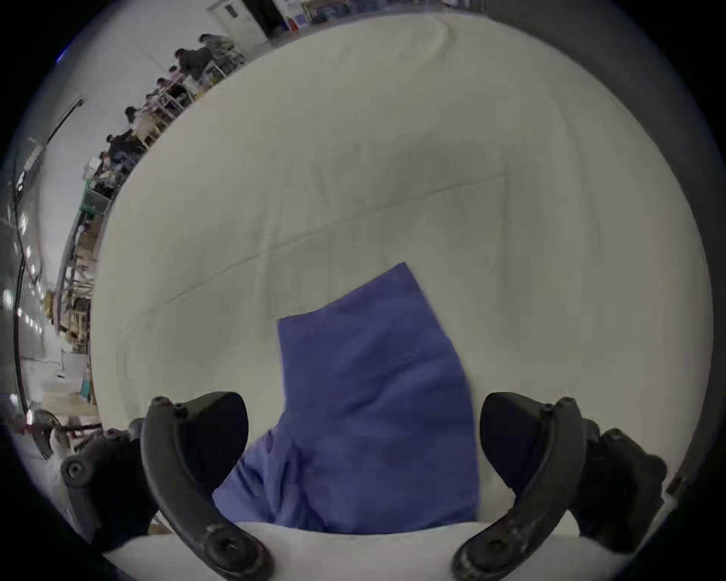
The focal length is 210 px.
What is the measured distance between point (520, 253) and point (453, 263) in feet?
0.58

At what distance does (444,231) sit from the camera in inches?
18.30

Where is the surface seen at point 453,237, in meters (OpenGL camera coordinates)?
(0.208, 0.122, -0.457)

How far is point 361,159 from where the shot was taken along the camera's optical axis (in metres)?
0.54

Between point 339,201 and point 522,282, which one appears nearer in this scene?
point 522,282

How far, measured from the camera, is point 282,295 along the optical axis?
1.673ft

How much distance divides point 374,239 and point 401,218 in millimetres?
84

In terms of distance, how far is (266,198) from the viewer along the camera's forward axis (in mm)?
574

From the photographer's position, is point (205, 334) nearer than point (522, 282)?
No

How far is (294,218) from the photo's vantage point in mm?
538

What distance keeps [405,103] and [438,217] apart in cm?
48.9

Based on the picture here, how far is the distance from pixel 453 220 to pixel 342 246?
0.895 feet

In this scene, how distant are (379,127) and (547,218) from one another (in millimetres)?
562

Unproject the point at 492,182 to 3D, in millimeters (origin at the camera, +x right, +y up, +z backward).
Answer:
(348, 291, -464)

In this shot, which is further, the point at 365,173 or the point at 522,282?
the point at 365,173

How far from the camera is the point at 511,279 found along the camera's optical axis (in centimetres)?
40.8

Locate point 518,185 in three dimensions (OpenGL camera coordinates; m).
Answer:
(0.435, 0.294, -0.451)

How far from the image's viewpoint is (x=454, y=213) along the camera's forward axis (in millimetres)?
468

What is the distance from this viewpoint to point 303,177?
0.56 m

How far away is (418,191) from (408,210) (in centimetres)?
6.4

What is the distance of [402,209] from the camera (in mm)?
493
